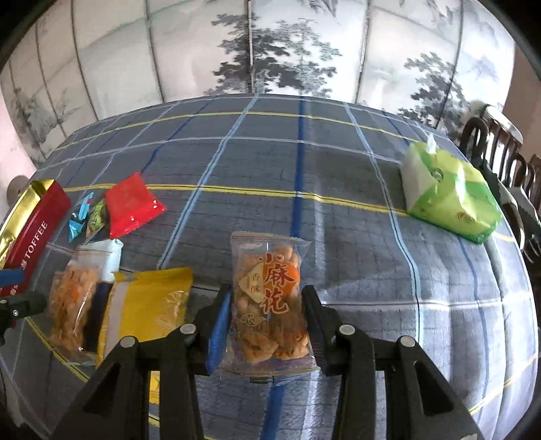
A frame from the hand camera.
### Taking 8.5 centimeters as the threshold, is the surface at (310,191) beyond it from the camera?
yes

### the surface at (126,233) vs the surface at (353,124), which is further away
Of the surface at (126,233) and the surface at (353,124), the more distant from the viewpoint is the surface at (353,124).

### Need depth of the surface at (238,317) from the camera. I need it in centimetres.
The camera sees the surface at (238,317) at a depth of 9.8 centimeters.

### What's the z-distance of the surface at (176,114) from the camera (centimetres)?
The z-distance from the camera to the surface at (176,114) is 37.9 centimeters.

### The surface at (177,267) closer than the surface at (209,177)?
yes

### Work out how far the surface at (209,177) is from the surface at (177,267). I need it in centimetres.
Measured point to point, the surface at (209,177) and the surface at (177,267) are 11.3 centimeters apart.

